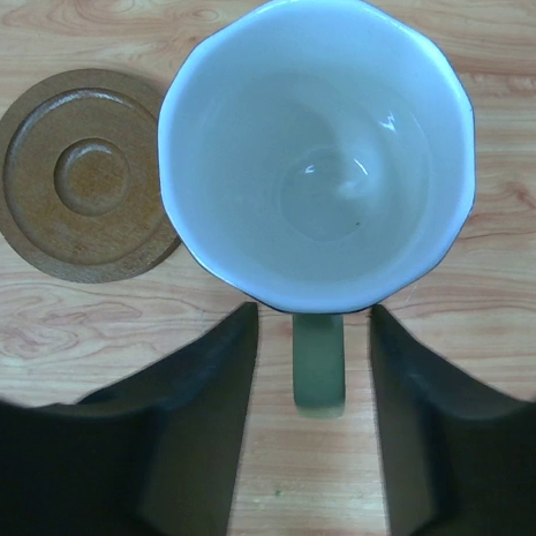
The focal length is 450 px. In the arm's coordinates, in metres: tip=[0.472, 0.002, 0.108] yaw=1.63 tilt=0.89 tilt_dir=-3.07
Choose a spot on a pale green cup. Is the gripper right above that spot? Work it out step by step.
Pale green cup: at (316, 156)
Going straight down, the gripper lands at: (312, 315)
Gap right in the picture ≈ 0.002 m
Gap up in the picture ≈ 0.048 m
Picture right, in the arm's axes = (cos(yaw), sin(yaw)) = (cos(1.63), sin(1.63)) = (-0.059, 0.998)
Picture up, in the arm's axes = (-sin(yaw), cos(yaw)) = (-0.998, -0.059)
Move = gap right × picture right + gap up × picture up = 0.002 × (-0.059, 0.998) + 0.048 × (-0.998, -0.059) = (-0.048, -0.001) m
New position = tip + move = (0.472, 0.002) + (-0.048, -0.001) = (0.424, 0.001) m
Distance to move = √((-0.048)² + (-0.001)²) = 0.048 m
Lined up (within 0.02 m)? 0.048 ≥ 0.02, so no
